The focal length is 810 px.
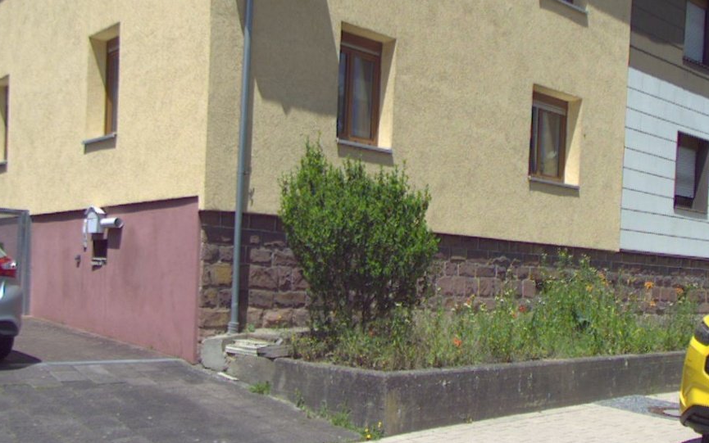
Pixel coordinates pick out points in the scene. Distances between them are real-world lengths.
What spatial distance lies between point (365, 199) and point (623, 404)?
3.82 metres

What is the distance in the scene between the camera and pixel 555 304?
1062 centimetres

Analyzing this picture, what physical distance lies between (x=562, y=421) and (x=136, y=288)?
17.5 ft

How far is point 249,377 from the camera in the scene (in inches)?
336

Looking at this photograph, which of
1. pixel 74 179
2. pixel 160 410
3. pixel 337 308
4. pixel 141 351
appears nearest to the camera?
pixel 160 410

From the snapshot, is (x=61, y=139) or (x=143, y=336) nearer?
(x=143, y=336)

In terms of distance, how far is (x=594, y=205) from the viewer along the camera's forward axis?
1410 centimetres

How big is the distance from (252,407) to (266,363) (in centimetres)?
91

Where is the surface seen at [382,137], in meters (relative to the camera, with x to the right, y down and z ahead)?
(0.37, -1.06, 11.05)

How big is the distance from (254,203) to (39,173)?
4.80 meters

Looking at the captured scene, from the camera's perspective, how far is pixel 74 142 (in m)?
11.5

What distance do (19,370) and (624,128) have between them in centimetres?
1109

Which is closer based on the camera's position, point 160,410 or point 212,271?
point 160,410

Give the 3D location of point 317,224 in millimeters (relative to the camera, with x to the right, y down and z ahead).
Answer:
(-356, 34, 7848)

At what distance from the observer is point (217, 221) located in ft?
29.9

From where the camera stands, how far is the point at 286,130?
975 cm

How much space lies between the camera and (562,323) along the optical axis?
1011cm

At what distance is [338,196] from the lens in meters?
8.08

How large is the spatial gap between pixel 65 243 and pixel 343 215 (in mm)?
5690

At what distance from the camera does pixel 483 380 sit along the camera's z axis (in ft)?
25.8

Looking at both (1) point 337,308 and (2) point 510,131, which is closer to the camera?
(1) point 337,308

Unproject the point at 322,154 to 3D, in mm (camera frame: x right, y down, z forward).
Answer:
(-405, -783, 10081)

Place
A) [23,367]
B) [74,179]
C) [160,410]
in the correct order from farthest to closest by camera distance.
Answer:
[74,179] → [23,367] → [160,410]
